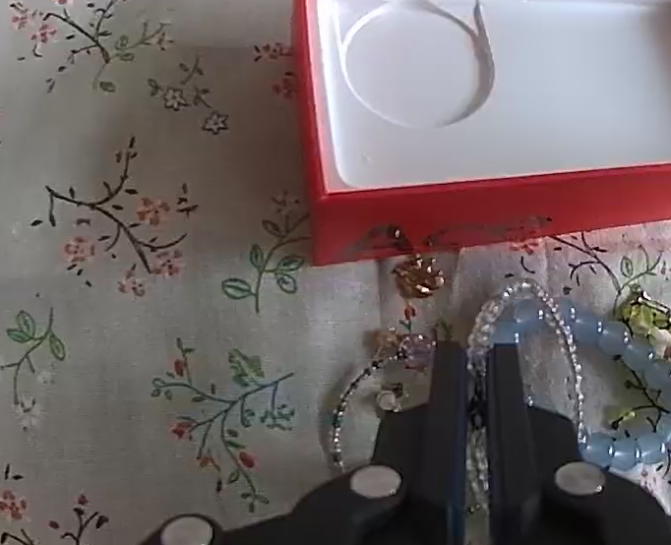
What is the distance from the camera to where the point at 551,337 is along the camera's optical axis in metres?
0.184

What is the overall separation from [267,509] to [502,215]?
119 millimetres

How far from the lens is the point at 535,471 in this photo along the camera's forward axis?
0.261 feet

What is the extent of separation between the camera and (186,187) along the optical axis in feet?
0.681

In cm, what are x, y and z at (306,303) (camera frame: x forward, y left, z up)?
(20.2, 1.0, -1.0)

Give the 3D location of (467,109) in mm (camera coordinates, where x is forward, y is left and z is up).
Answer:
(189, -42, 53)

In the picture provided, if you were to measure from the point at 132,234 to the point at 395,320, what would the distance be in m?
0.094

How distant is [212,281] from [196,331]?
17 mm

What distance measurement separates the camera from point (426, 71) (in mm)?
191

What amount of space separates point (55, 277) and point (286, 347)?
82 mm

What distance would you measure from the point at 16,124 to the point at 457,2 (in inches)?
6.78

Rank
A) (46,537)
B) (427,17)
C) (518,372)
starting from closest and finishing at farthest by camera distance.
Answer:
1. (518,372)
2. (46,537)
3. (427,17)

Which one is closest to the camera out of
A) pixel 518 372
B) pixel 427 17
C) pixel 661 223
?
pixel 518 372

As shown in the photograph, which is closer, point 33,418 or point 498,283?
point 33,418

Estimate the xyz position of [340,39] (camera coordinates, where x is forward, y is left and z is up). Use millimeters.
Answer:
(187, 0, 75)

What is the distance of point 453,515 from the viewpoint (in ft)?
0.248

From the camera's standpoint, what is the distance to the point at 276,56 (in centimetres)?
22.7

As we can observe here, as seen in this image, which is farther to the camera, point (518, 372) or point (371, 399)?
point (371, 399)

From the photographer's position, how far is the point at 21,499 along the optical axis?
0.564ft

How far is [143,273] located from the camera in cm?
19.6

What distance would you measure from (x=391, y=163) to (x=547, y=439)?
110 mm

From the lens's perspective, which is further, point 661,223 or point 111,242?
point 661,223

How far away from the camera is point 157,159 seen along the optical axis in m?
0.208
